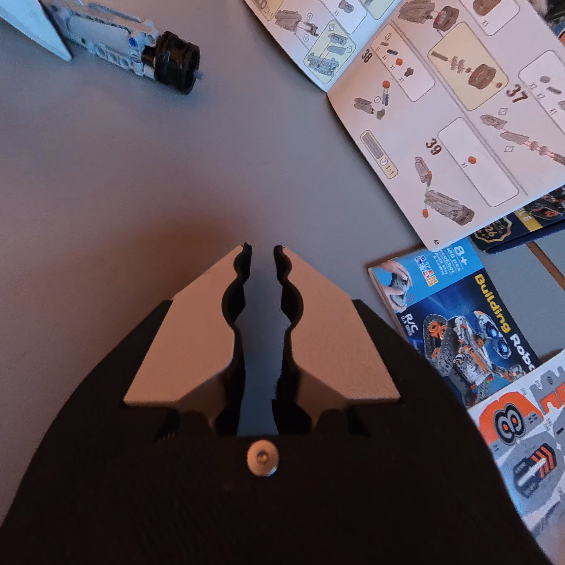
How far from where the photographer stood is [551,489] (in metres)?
0.20

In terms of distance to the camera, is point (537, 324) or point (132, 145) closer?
point (132, 145)

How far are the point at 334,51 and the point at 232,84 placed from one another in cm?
9.8

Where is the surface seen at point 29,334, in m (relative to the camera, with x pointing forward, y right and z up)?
(0.115, -0.113, -0.023)

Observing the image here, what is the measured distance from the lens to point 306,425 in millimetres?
151

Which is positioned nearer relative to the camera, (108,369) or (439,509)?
(439,509)

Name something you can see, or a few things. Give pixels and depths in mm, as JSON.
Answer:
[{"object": "assembly", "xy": [108, 37], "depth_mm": 161}, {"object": "sticker sheet", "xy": [539, 435], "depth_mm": 216}, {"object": "blue printed booklet", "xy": [452, 324], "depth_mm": 218}]

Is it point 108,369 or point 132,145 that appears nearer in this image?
point 108,369

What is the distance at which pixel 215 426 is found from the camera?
0.438 feet

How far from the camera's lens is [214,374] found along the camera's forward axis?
7.0 cm

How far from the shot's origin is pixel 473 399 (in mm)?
202

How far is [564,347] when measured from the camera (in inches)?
10.66

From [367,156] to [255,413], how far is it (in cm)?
22.2

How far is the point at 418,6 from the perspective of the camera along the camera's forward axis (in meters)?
0.20

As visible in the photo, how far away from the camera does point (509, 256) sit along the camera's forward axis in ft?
0.94

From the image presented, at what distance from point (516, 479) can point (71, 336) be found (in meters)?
0.28

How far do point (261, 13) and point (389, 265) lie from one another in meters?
0.26

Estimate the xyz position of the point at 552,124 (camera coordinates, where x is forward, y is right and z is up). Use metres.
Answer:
(0.184, 0.176, 0.105)
